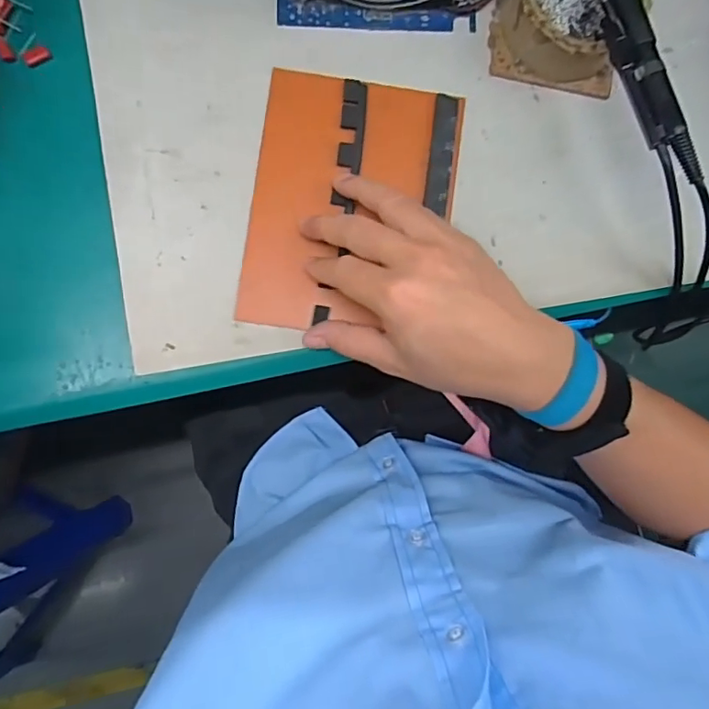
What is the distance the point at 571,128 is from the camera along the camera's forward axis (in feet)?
1.146

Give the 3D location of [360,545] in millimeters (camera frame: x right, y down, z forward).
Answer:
(4, 124, 355)

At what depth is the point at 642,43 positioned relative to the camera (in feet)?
0.976

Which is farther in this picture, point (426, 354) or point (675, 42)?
point (675, 42)

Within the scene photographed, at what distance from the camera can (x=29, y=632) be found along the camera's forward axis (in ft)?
3.148

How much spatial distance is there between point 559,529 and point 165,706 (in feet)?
0.846

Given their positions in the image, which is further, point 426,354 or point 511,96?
point 511,96

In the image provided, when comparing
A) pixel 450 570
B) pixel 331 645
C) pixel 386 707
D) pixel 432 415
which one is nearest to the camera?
pixel 386 707

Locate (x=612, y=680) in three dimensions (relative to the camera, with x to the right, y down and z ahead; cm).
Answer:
(11.2, 14.0, 23.6)

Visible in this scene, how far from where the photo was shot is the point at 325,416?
538mm

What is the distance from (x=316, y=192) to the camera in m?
0.342

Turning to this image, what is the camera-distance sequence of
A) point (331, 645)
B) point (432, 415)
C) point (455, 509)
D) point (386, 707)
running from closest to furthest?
point (386, 707)
point (331, 645)
point (455, 509)
point (432, 415)

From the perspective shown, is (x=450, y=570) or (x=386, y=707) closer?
(x=386, y=707)

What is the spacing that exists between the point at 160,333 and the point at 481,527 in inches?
10.05

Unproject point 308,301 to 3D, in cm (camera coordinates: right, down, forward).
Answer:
(-3.0, -3.5, 33.9)

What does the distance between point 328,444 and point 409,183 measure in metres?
0.265

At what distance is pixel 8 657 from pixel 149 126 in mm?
1009

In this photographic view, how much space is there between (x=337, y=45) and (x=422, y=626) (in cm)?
36.3

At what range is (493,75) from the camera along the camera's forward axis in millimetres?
350

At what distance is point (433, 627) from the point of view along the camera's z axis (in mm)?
293

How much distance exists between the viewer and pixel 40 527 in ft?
3.057

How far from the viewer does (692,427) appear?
32.9 cm

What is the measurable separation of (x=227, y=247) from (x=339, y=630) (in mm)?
237
